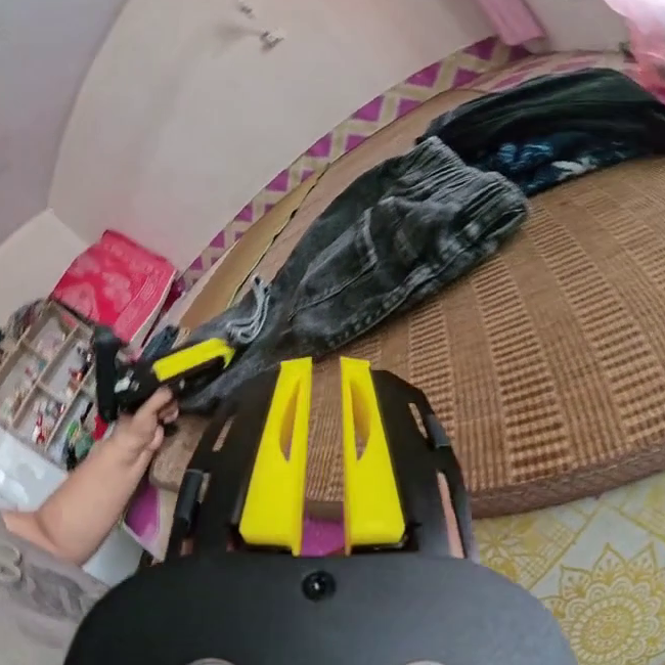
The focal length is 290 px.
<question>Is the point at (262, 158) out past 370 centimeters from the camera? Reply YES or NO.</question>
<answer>NO.</answer>
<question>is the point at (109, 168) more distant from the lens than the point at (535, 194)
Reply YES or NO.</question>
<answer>YES.</answer>
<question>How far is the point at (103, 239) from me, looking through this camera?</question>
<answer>304 centimeters.</answer>
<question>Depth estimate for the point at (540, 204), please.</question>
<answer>38 centimeters.</answer>
